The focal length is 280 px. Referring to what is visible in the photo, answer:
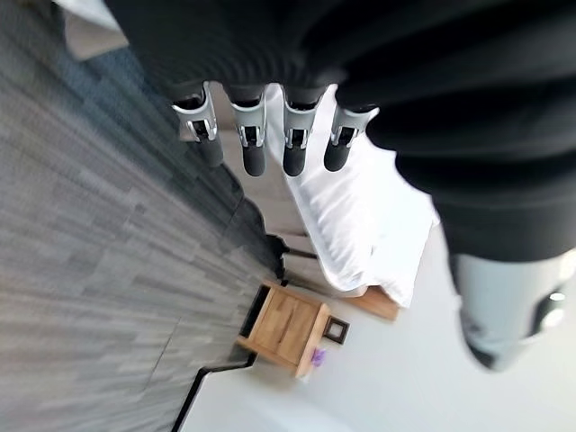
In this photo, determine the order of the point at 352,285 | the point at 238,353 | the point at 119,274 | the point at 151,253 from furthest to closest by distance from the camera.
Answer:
the point at 238,353, the point at 352,285, the point at 151,253, the point at 119,274

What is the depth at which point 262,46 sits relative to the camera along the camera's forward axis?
69mm

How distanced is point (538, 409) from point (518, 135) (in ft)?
6.523

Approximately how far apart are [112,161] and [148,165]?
10.4cm

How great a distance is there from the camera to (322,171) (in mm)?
543

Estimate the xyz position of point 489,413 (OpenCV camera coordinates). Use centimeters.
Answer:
(99.2, 92.4, 143.8)

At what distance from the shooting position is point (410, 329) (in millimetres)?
1663

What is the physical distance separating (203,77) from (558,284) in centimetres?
17.9

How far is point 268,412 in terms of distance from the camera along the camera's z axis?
4.272ft

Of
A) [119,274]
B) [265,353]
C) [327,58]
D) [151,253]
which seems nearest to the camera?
[327,58]

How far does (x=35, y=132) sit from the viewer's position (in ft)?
1.909

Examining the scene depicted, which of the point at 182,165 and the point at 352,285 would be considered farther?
the point at 352,285

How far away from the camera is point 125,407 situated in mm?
1014

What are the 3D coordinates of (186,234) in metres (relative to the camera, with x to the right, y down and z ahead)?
(-0.396, 0.009, 1.040)

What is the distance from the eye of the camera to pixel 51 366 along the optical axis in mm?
742

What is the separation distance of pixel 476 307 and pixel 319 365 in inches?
68.40

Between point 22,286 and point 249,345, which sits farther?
point 249,345

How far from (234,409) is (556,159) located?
5.138 ft

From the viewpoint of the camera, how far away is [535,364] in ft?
4.799

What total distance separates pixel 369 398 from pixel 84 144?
1.727 m

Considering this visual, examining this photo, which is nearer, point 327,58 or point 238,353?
point 327,58

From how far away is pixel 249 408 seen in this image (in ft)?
4.361

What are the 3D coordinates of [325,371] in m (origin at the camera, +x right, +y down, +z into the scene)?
(0.185, 0.831, 1.690)
